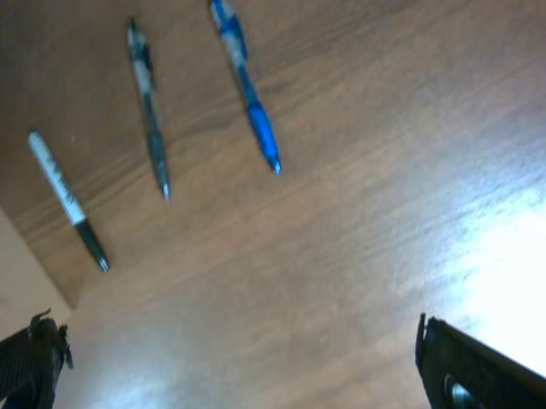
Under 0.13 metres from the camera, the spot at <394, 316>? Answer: no
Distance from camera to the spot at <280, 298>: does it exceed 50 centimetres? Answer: no
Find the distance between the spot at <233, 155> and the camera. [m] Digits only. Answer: 0.297
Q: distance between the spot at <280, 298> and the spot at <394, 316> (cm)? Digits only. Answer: 9.4
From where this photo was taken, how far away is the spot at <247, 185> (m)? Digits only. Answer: 0.301
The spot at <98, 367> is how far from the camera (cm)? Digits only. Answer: 35.3
